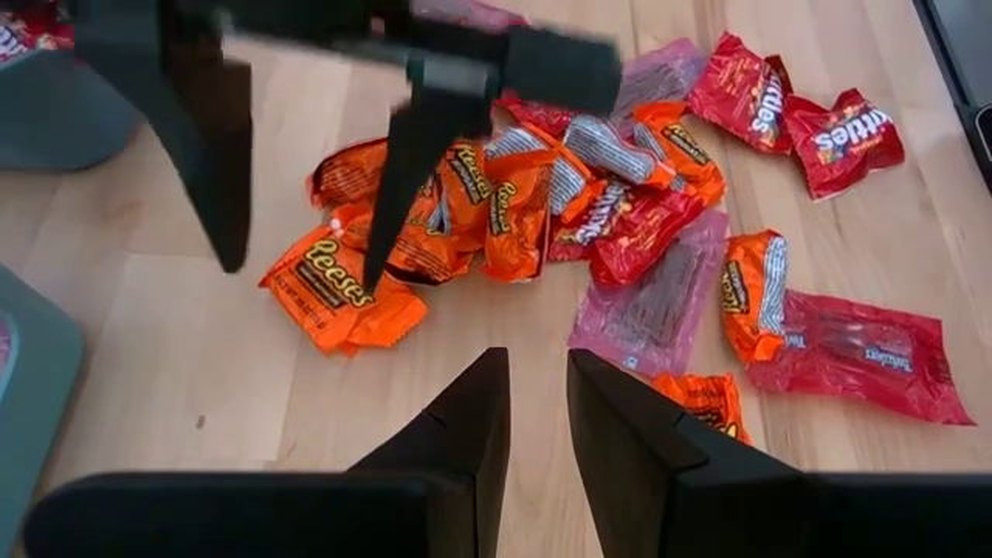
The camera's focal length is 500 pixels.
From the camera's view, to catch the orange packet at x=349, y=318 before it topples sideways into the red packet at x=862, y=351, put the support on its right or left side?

right

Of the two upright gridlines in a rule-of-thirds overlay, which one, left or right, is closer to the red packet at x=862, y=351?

right

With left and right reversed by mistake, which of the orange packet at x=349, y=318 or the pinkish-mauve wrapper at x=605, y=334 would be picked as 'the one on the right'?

the orange packet

